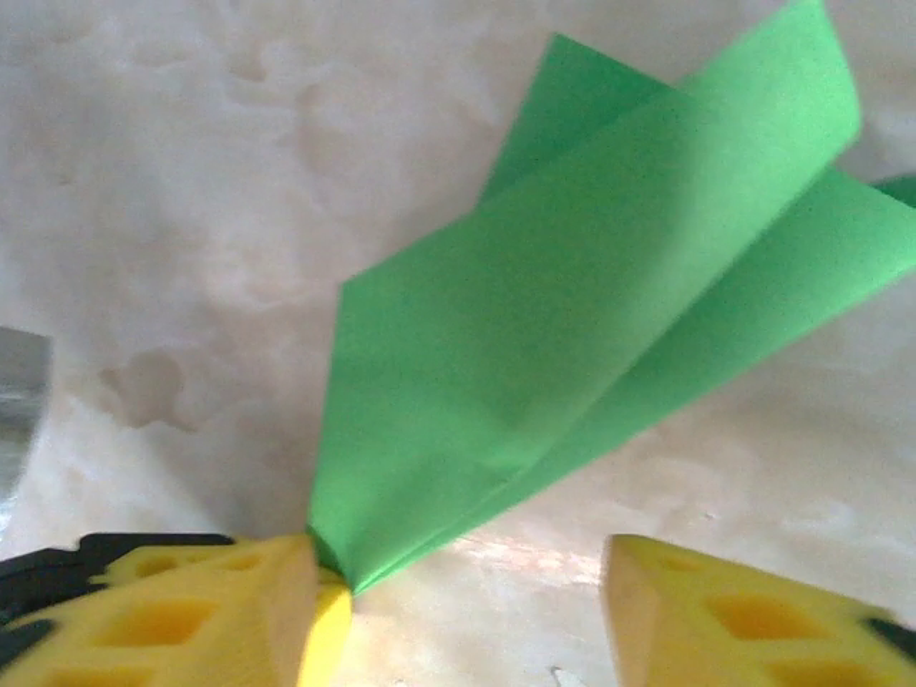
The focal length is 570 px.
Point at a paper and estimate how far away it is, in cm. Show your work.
Position in the image: (504, 351)
Edge pixels: (327, 397), (851, 85)
Size in the image = √((851 − 327)² + (397 − 85)²) = 610 px
Physical size ≈ 13.8 cm
Depth = focal length × physical size ÷ size in the image = 570 × 13.8 ÷ 610 = 12.9 cm
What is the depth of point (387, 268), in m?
0.15
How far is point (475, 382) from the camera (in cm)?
13.9
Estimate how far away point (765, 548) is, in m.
0.12
